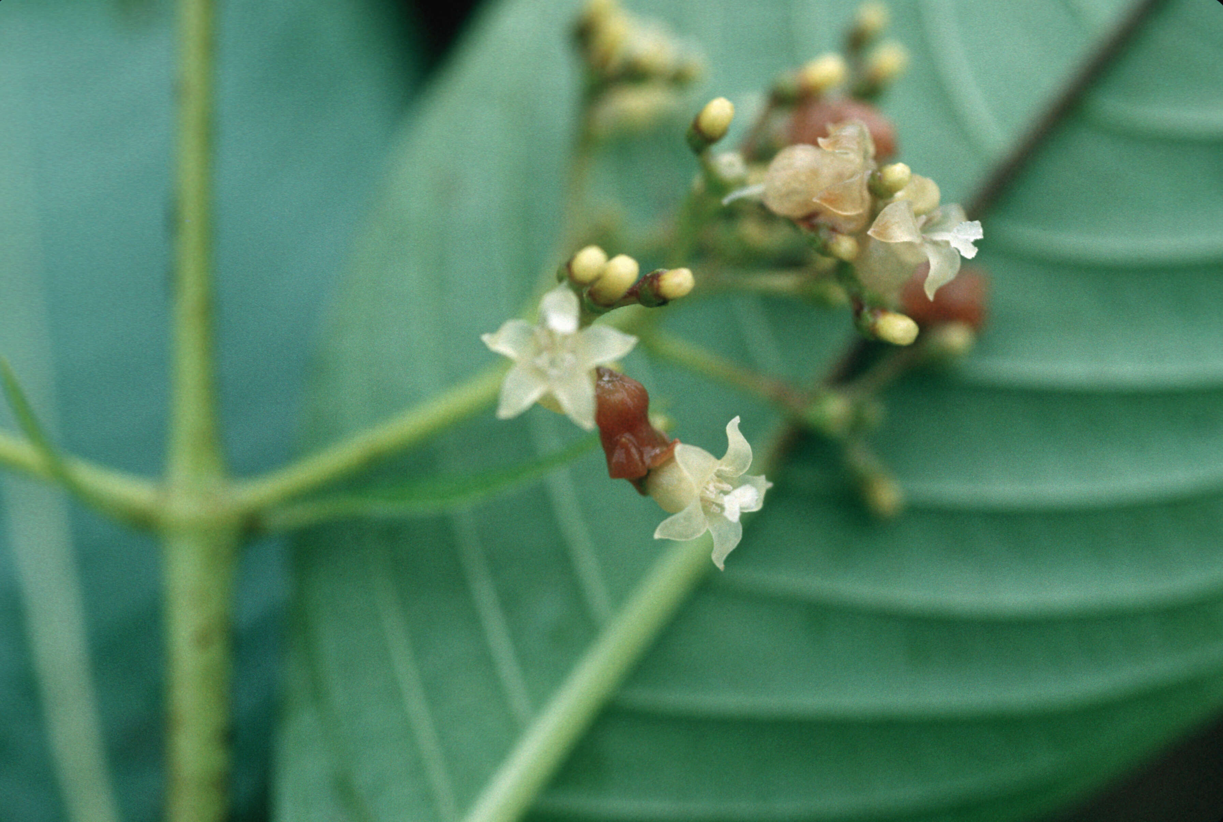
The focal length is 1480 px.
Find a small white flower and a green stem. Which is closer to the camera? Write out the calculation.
Small white flower: at (555, 359), depth ≈ 6.3 cm
Green stem: at (372, 445), depth ≈ 8.3 cm
Depths: 6.3 < 8.3
Closer: small white flower
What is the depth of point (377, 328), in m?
0.10
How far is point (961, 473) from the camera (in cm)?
9.3
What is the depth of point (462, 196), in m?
0.10
